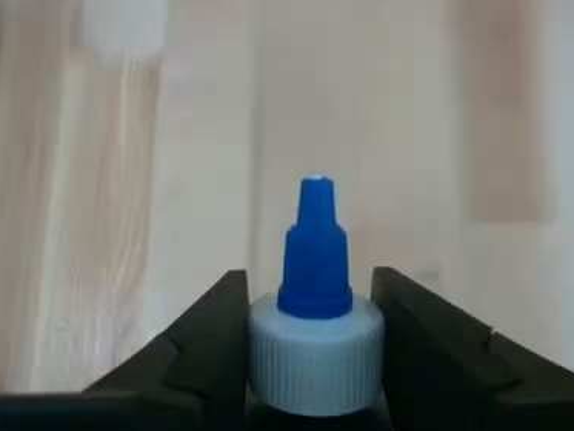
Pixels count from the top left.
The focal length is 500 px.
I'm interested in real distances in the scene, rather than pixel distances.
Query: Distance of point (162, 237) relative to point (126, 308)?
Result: About 1.3 in
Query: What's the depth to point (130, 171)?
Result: About 8.4 in
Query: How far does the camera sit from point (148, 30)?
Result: About 8.8 in
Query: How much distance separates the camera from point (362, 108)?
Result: About 8.8 in
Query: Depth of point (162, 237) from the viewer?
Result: About 8.3 in
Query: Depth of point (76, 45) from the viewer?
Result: About 8.7 in
